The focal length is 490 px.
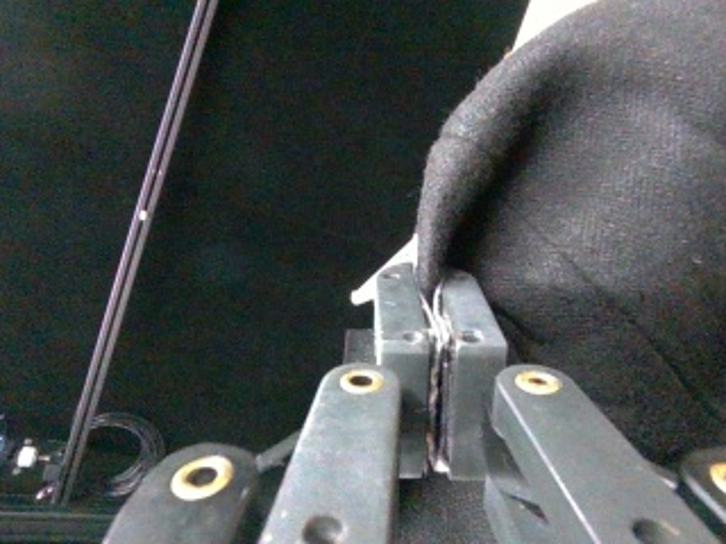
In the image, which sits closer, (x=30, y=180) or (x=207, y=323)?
(x=30, y=180)

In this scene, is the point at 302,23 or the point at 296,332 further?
the point at 296,332

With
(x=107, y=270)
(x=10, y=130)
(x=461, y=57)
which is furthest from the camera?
(x=461, y=57)

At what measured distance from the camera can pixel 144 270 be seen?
1226 millimetres

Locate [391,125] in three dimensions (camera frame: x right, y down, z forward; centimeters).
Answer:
(7.7, -39.2, 132.0)

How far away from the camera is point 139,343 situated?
1.269 metres

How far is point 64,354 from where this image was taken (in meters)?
1.219

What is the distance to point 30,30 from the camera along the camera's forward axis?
103.2cm

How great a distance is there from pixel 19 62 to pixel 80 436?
2.855 ft

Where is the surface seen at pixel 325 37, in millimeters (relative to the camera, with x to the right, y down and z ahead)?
(-91, -581, 1218)

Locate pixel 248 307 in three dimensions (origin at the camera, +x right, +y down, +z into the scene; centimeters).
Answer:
(-30.5, 9.4, 133.1)

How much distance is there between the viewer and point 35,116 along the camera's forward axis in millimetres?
1072

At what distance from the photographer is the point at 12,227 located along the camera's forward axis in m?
1.113

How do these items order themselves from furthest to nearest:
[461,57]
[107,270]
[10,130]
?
[461,57]
[107,270]
[10,130]

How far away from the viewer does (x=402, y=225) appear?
4.597ft

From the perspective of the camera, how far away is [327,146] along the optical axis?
128.4 cm

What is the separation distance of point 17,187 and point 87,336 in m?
0.376

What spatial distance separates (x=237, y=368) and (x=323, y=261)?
14.84 inches

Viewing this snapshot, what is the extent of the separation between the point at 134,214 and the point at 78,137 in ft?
0.658

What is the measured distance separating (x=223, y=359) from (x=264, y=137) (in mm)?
598

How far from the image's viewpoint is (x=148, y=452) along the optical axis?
52.57 inches

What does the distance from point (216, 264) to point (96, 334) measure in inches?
13.12
